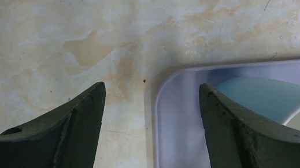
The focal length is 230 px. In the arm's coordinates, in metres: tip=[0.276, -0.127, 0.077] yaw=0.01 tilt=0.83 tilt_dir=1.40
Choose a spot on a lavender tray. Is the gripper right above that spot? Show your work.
Lavender tray: at (162, 141)
Where the gripper would land: (140, 76)
Gap right in the picture: about 0.021 m
Gap up in the picture: about -0.065 m
Picture right, in the arm's axes = (cos(yaw), sin(yaw)) = (cos(0.01), sin(0.01)) = (1.000, 0.010)
Picture up, in the arm's axes = (-sin(yaw), cos(yaw)) = (-0.010, 1.000)
Move = gap right * picture right + gap up * picture up = 0.021 * (1.000, 0.010) + (-0.065) * (-0.010, 1.000) = (0.022, -0.065) m
Goal = tip + move = (0.276, -0.127) + (0.022, -0.065) = (0.298, -0.192) m
Distance to move = sqrt(0.022^2 + (-0.065)^2) = 0.069 m
Lined up (within 0.02 m)? 0.069 >= 0.02, so no
